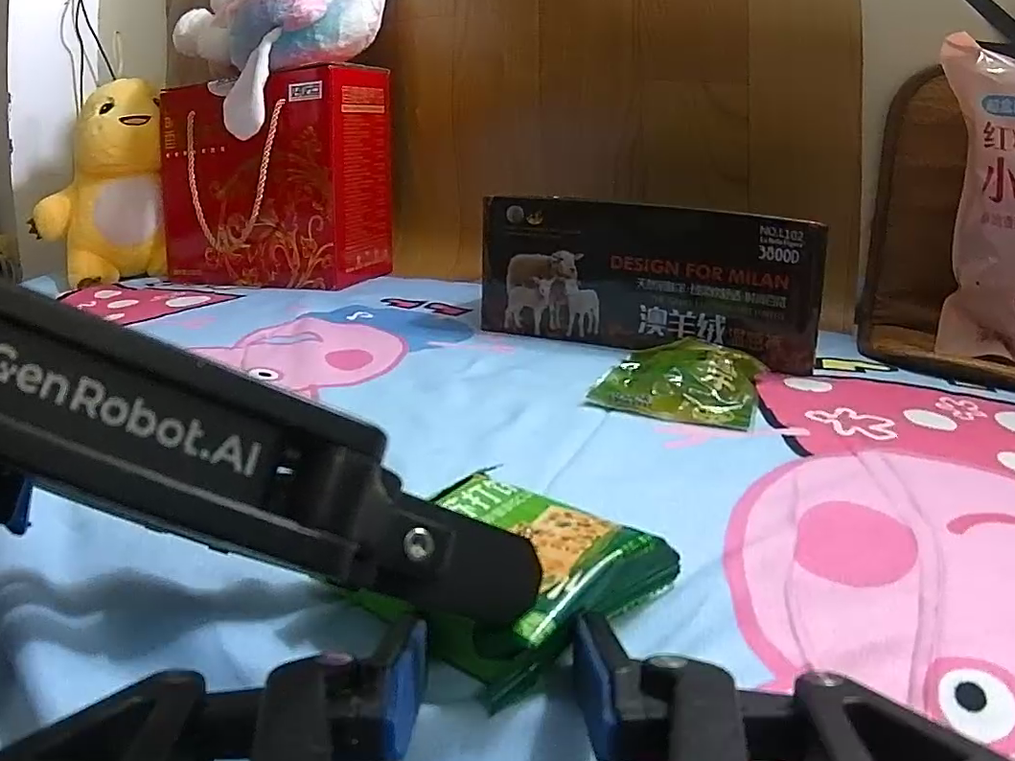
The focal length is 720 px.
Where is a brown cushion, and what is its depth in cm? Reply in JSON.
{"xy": [923, 169], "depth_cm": 44.6}
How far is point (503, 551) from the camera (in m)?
0.13
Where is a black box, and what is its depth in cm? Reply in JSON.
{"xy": [609, 272], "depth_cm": 39.4}
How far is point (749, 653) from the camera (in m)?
0.16
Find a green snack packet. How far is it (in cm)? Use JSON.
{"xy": [688, 380], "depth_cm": 31.5}
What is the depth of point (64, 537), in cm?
20.7
